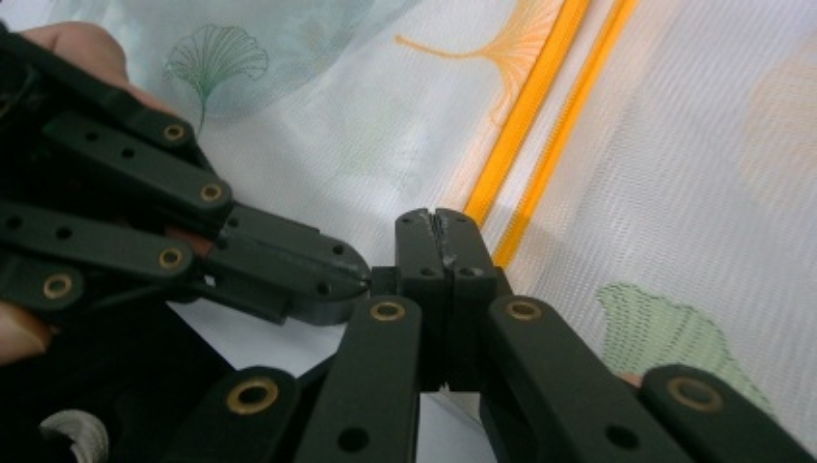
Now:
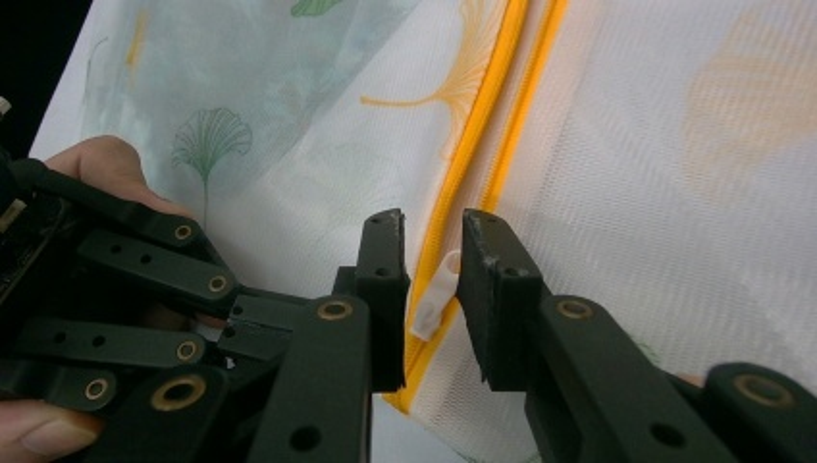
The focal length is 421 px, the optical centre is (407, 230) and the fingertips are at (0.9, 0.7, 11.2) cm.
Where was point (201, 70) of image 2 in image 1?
out of view
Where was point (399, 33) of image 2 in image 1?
out of view
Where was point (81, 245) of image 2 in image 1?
[49, 125]
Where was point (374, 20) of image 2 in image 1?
out of view
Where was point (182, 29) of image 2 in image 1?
out of view
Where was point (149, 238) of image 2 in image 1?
[133, 131]
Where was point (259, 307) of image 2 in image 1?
[258, 223]
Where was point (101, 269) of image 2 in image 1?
[69, 155]
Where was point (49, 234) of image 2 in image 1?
[11, 101]
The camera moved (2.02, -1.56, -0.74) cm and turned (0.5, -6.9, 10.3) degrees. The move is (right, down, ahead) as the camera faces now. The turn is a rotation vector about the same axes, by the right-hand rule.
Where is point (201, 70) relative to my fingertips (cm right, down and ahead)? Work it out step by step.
Match in image 1: out of view, so can't triangulate
Depth by eye ≈ 20.7 cm
Right of the camera ≈ -10.3 cm
Down from the camera ≈ -8.0 cm
Offset = (right, down, depth) − fingertips = (-10.3, -8.0, 20.7) − (0.9, 0.7, 11.2) = (-11.2, -8.7, 9.5) cm
Between the fingers? no
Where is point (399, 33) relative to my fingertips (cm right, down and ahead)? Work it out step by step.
Match in image 1: out of view, so can't triangulate
Depth by eye ≈ 15.2 cm
Right of the camera = (x − centre x) × depth ÷ focal length = (399 − 407) × 15.2 ÷ 421 = -0.3 cm
Down from the camera = (y − centre y) × depth ÷ focal length = (33 − 230) × 15.2 ÷ 421 = -7.1 cm
Offset = (right, down, depth) − fingertips = (-0.3, -7.1, 15.2) − (0.9, 0.7, 11.2) = (-1.2, -7.8, 4.0) cm
Between the fingers? no
